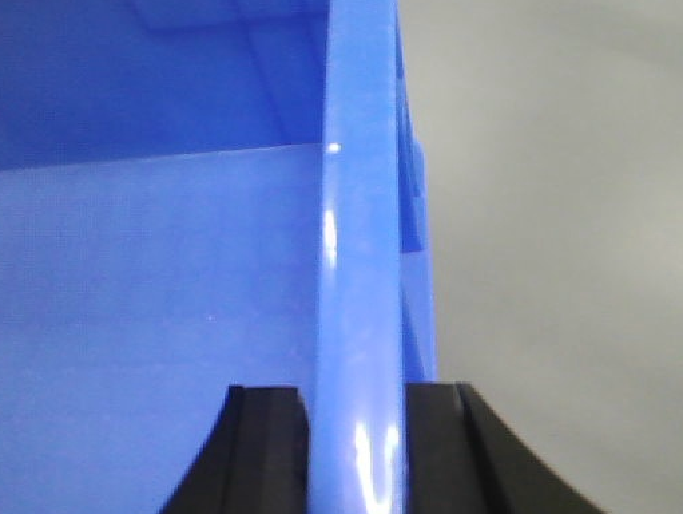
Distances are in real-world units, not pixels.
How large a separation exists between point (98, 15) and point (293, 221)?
12.7 cm

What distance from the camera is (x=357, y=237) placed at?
0.109 meters

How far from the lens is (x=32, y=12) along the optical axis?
245mm

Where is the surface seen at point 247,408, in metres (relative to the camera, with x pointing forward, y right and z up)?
(0.109, -0.015, -0.025)

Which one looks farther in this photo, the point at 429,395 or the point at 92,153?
the point at 92,153

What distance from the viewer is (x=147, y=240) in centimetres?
32.5

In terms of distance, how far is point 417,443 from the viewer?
0.333ft

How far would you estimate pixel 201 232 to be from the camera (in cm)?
32.2

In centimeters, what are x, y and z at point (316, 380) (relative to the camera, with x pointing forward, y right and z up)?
(11.8, -0.5, -2.2)

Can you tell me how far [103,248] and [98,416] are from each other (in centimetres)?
8.4

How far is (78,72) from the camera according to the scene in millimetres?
281

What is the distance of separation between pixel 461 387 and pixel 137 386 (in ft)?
0.693

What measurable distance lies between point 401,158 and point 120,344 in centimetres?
20.8

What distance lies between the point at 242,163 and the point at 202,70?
2.49 inches

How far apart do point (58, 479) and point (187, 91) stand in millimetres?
173

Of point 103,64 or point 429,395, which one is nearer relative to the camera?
point 429,395

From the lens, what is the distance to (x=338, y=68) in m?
0.124

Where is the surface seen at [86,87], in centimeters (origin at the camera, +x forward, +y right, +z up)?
(29.1, -11.2, 7.4)

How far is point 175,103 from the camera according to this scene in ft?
0.991

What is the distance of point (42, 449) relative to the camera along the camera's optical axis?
284 mm
